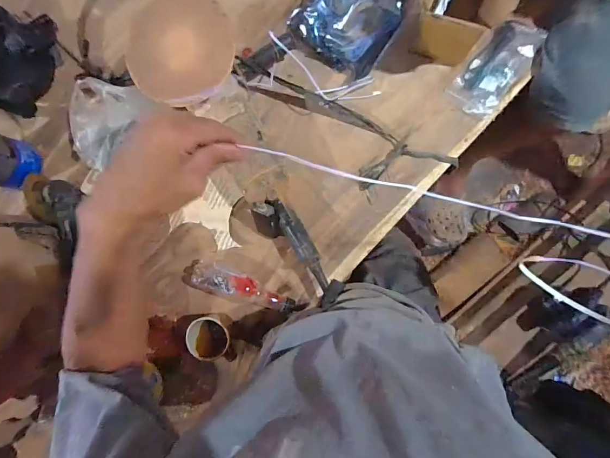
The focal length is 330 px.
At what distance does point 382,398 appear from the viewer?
1.072 ft

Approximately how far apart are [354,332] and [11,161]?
725mm

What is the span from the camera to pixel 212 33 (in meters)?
0.523

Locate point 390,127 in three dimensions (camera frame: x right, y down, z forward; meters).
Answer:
(0.163, -0.193, 0.670)

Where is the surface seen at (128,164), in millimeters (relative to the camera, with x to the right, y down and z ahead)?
(-141, -51, 260)

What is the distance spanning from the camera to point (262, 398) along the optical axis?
0.357 metres

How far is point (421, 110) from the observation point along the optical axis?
2.160 ft

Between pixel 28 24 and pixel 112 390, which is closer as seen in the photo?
pixel 112 390

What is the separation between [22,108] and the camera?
2.173ft

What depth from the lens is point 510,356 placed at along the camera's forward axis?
1127mm

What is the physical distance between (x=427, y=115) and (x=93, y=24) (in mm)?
701

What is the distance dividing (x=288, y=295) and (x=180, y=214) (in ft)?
0.899

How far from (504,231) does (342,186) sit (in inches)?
37.38

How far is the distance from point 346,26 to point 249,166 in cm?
30.1

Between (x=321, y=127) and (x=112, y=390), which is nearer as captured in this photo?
(x=112, y=390)

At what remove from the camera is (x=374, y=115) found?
26.24 inches

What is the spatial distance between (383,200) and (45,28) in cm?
74.9

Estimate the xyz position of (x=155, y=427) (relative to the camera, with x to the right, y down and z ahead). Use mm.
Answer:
(-134, 179, 282)

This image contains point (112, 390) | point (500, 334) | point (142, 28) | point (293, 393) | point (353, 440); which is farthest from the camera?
point (500, 334)

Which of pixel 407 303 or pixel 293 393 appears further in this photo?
pixel 407 303

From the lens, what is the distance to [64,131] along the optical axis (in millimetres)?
724

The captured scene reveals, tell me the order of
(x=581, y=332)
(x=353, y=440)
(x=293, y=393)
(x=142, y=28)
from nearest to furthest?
(x=353, y=440) < (x=293, y=393) < (x=142, y=28) < (x=581, y=332)

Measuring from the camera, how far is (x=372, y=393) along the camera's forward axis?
33.7 centimetres
